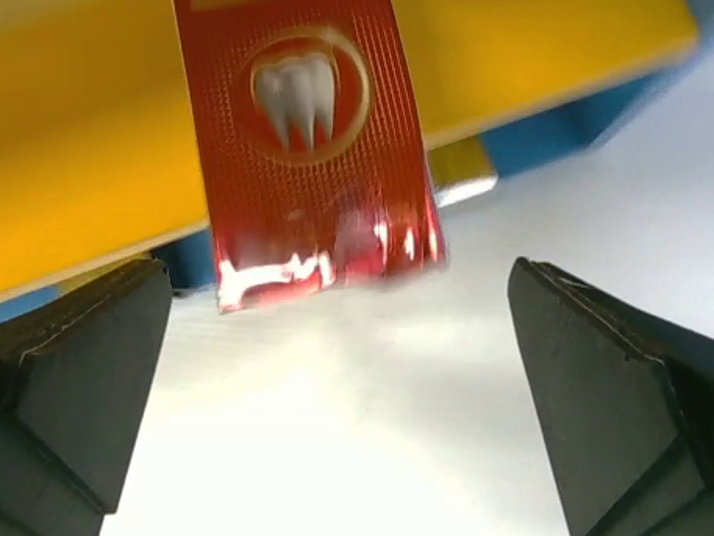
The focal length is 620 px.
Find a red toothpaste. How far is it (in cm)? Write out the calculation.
Pixel: (310, 142)
Edges: (195, 129), (411, 86)
Apparent size = √((411 - 195)² + (129 - 86)²) = 220 px
Real size ≈ 5.2 cm
Distance = focal length × real size / apparent size = 620 × 5.2 / 220 = 14.7 cm
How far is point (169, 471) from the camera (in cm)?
31.4
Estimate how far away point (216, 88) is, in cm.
14.7
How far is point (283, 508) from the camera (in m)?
0.304
